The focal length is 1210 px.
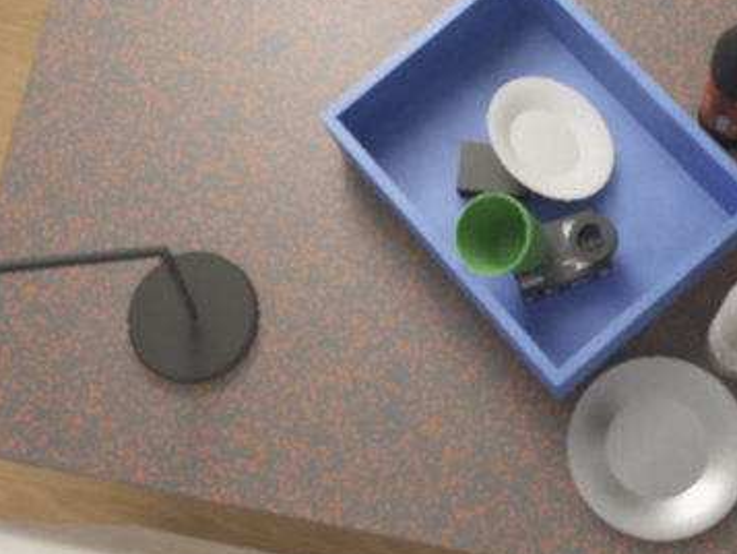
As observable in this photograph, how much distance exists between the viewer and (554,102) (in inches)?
55.44

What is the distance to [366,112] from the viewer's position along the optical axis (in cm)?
139.6

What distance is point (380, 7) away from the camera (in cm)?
149.8

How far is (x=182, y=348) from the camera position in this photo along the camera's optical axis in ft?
4.68

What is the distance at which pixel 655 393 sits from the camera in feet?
4.38

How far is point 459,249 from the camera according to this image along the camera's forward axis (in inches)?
50.61

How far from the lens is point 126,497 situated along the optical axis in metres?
2.25

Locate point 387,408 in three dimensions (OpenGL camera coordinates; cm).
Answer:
(2.2, -14.9, -138.9)

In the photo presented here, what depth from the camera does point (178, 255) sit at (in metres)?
1.46

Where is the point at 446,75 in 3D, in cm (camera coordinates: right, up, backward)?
(9.5, 24.5, -146.0)

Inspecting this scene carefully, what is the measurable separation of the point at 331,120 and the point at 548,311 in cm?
32.8

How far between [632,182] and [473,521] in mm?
427

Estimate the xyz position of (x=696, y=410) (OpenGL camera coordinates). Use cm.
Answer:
(36.2, -14.7, -132.2)

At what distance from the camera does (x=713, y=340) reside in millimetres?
1267
